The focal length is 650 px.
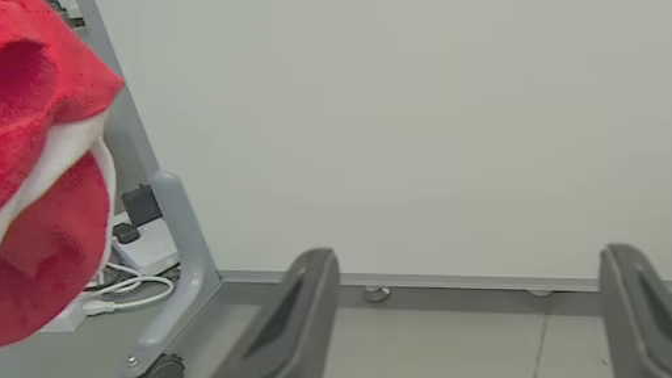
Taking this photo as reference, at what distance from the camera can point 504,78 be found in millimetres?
695

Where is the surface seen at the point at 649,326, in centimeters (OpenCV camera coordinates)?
(4.4, 2.0, 8.5)

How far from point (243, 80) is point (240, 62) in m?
0.023

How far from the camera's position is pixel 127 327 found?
3.506 feet

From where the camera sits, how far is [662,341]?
81 mm

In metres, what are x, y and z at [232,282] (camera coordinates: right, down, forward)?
(-0.155, 0.148, 1.044)

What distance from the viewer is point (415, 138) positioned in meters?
0.773

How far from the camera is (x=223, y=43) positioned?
80.0cm

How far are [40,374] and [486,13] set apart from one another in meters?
0.817

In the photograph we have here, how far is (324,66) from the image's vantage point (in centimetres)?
76.8

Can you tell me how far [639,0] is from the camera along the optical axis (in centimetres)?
60.5

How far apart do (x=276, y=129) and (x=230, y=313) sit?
0.346m

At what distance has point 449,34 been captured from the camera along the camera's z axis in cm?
69.3

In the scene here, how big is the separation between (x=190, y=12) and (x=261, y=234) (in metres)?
0.311

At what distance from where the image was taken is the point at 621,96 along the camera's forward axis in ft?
2.158

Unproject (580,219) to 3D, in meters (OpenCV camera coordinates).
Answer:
(0.299, 0.038, 0.751)

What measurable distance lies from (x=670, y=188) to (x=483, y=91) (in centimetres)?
24.6

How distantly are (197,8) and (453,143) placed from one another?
0.332 metres
